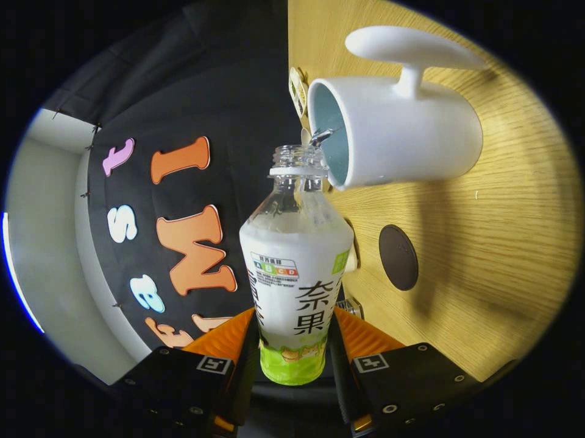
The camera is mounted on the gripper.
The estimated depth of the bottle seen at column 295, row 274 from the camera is 8.2 centimetres.
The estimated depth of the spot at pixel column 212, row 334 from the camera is 9.4 centimetres.
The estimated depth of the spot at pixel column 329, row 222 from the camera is 8.8 centimetres.
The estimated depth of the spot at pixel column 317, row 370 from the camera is 11.5 centimetres.
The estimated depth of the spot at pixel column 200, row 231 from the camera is 61.2 centimetres.
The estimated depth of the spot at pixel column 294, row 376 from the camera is 10.6 centimetres.
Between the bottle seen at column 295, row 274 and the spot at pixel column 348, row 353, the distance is 5.7 centimetres.
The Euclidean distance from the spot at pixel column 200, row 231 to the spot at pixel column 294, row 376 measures 59.7 centimetres.
